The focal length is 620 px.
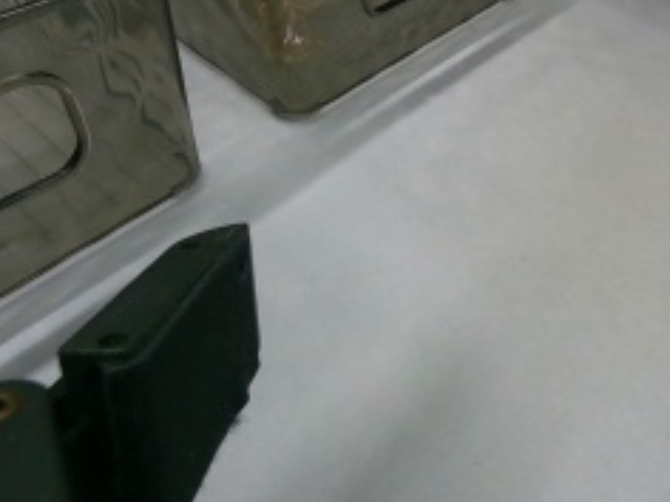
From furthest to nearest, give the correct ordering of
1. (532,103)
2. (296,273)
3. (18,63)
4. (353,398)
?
1. (532,103)
2. (296,273)
3. (353,398)
4. (18,63)

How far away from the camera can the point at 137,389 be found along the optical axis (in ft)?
0.22

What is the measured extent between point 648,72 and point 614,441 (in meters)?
0.18

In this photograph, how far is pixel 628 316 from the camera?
7.03 inches

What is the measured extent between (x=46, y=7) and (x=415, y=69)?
5.79 inches

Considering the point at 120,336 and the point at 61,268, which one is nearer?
the point at 120,336

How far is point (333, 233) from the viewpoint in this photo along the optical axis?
0.646 feet

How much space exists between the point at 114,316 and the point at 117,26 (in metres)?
0.10

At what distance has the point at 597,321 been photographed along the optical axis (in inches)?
6.97

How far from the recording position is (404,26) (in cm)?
23.5

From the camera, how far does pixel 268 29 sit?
20.1cm

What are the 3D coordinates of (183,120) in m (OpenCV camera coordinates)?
(-0.044, -0.039, 0.188)

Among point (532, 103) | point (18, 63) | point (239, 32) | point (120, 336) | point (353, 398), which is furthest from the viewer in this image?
point (532, 103)

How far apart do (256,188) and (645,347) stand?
0.432 ft

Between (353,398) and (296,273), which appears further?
(296,273)

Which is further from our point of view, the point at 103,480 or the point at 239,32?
the point at 239,32

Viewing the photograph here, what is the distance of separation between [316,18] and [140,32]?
0.06 meters

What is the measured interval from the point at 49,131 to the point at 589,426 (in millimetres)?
163

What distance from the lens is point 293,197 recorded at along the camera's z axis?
20.6cm

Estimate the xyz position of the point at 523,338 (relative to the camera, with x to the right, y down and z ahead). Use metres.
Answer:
(0.055, 0.026, 0.174)

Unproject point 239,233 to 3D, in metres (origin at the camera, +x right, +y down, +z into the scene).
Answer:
(-0.014, -0.003, 0.097)

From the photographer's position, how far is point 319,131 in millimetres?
226

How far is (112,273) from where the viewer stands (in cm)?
18.8
